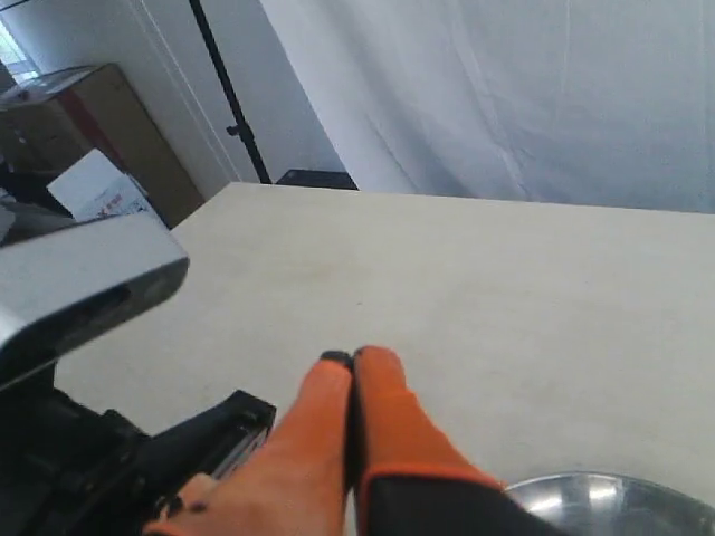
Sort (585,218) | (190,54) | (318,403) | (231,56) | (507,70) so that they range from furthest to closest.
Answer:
(190,54)
(231,56)
(507,70)
(585,218)
(318,403)

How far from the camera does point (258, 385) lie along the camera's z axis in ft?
2.100

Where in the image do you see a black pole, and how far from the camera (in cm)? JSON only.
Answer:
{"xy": [229, 94], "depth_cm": 111.1}

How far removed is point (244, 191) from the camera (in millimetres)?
1113

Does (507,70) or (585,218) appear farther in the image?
(507,70)

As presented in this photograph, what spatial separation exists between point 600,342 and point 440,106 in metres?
0.519

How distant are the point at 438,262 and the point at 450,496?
25.73 inches

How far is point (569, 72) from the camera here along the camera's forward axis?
752mm

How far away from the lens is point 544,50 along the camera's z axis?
0.752m

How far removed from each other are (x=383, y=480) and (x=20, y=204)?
6.522 feet

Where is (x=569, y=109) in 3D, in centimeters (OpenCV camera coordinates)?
(30.5, -19.3, 79.2)

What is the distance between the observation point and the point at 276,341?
69.5cm

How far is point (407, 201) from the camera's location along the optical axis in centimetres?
86.9

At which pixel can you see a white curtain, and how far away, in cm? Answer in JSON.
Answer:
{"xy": [503, 91], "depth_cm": 83.4}

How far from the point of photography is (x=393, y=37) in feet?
2.892

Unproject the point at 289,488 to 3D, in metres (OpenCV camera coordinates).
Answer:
(-0.008, 0.030, 0.068)

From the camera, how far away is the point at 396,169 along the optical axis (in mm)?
1106

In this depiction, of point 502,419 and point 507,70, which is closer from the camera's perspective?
point 502,419

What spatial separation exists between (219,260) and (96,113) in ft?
3.832
